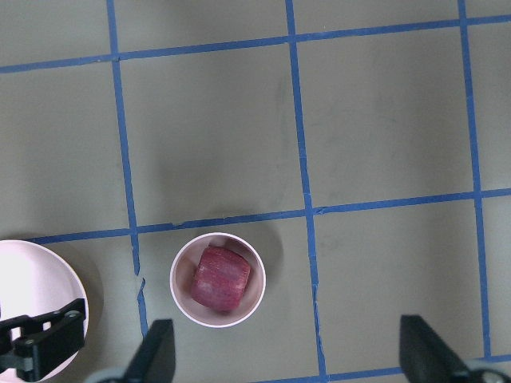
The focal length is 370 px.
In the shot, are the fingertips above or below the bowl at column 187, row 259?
Below.
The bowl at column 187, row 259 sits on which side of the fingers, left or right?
Left.
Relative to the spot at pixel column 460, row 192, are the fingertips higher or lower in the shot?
Lower.
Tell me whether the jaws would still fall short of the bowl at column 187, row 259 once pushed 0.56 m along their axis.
Nope.
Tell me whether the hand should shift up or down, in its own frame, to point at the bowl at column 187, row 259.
Down.
